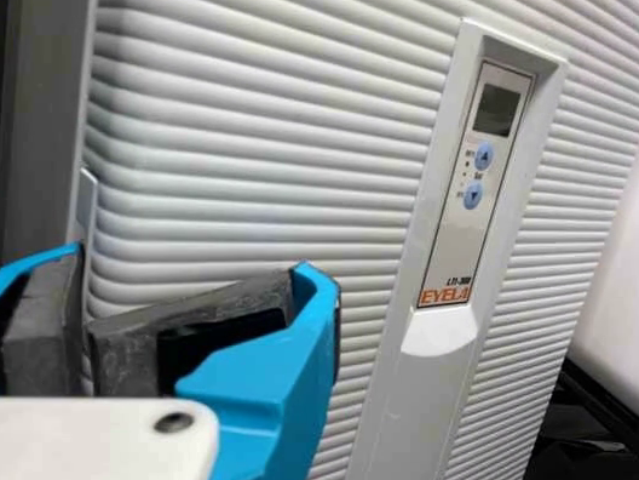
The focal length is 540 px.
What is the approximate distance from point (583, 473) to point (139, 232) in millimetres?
510

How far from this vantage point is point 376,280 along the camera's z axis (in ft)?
0.771

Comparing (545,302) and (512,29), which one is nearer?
(512,29)

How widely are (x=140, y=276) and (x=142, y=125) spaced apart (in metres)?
0.048

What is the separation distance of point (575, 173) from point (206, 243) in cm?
21.3

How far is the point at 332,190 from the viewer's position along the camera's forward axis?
20.6cm

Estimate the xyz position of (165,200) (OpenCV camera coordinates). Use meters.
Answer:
(-0.049, -0.012, 0.174)

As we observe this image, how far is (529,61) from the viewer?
0.240 metres

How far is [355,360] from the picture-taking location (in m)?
0.244

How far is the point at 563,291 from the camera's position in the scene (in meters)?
0.331

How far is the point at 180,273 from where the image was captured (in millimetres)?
185

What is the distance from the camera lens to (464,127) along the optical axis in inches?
9.30

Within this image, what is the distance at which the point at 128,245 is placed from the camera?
0.174 m

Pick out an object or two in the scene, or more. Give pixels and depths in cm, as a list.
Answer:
- slim pale-grey handle (87, 199): 18.0 cm

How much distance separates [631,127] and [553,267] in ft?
0.304

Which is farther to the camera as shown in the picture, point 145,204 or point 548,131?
point 548,131

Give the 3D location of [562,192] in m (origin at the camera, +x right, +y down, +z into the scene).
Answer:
(0.133, -0.026, 0.294)

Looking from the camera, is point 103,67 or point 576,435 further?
point 576,435
